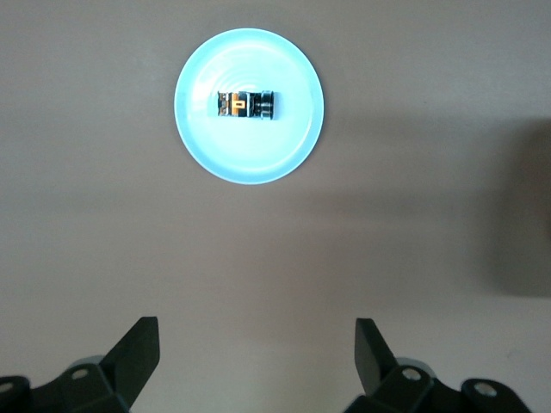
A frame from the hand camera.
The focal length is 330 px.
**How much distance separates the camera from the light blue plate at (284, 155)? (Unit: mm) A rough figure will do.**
approximately 436 millimetres

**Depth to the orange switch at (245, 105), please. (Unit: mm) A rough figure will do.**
approximately 391 millimetres

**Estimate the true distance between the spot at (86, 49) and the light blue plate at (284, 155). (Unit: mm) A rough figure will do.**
approximately 280 millimetres

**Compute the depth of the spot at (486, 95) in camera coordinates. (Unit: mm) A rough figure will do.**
approximately 411 millimetres

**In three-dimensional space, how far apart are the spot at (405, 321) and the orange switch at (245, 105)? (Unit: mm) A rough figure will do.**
approximately 398 millimetres

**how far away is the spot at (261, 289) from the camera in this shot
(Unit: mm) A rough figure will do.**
approximately 507 millimetres

